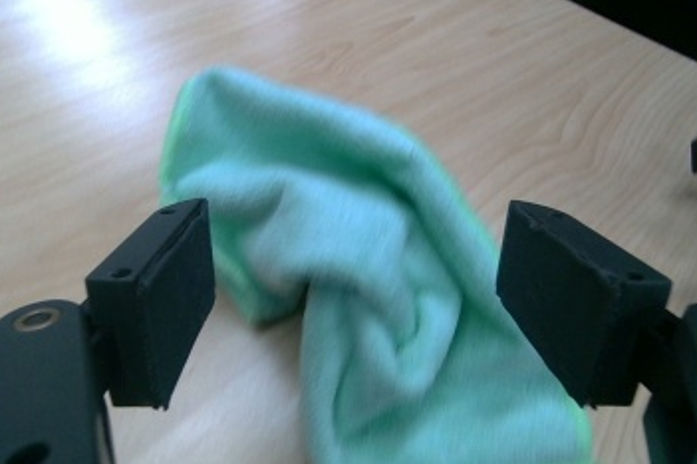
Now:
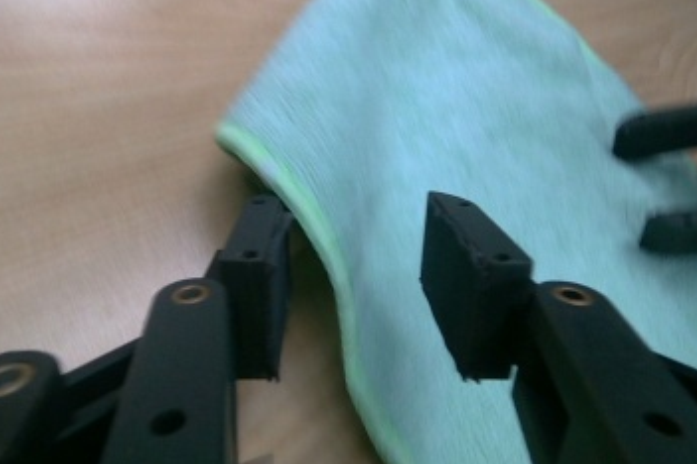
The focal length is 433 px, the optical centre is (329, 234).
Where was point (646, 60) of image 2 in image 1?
[545, 136]
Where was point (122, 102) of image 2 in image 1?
hidden
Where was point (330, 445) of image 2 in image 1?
out of view
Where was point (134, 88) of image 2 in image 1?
hidden
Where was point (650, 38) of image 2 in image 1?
[553, 109]
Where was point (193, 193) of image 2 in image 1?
hidden
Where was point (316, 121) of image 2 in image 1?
hidden
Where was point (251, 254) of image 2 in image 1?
on the gripper
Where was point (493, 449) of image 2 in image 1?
out of view
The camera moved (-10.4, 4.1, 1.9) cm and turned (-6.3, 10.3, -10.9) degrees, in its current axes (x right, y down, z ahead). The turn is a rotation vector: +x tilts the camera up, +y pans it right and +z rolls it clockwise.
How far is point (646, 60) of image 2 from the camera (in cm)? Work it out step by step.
Same point in image 1: (545, 136)
Lens distortion: small
With the camera's turn undone = (545, 136) rotated by (6.3, -10.3, 10.9) degrees = (477, 128)
Disparity in x = 477 - 646 = -169 px
Pixels from centre = 477 - 329 = 148 px
Depth = (focal length * move right - pixels from centre * move ahead) / disparity = (433 * (-10.4) - 148 * 1.9) / (-169) = (-4503.2 - 281.2) / (-169) = -4784.4 / (-169) = 28.3 cm
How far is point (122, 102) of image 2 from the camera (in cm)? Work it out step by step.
Same point in image 1: hidden, so can't triangulate
Depth ≈ 13.2 cm
